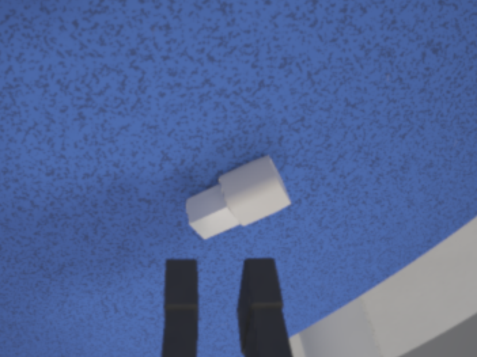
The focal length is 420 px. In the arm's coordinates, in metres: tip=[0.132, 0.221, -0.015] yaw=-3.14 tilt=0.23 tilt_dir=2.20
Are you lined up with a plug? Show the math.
Plug: pixel (238, 198)
Going straight down, the gripper lands at: (190, 155)
Gap right in the image ≈ 0.014 m
Gap up in the image ≈ -0.009 m
Image right, in the arm's axes = (cos(yaw), sin(yaw)) = (cos(-3.14), sin(-3.14)) = (-1.000, -0.002)
Image up, in the arm's axes = (-sin(yaw), cos(yaw)) = (0.002, -1.000)
Move = gap right × image right + gap up × image up = 0.014 × (-1.000, -0.002) + (-0.009) × (0.002, -1.000) = (-0.014, 0.009) m
Goal = tip + move = (0.132, 0.221) + (-0.014, 0.009) = (0.118, 0.230) m
Distance to move = √((-0.014)² + 0.009²) = 0.017 m
Lined up (within 0.02 m)? 0.017 < 0.02, so yes
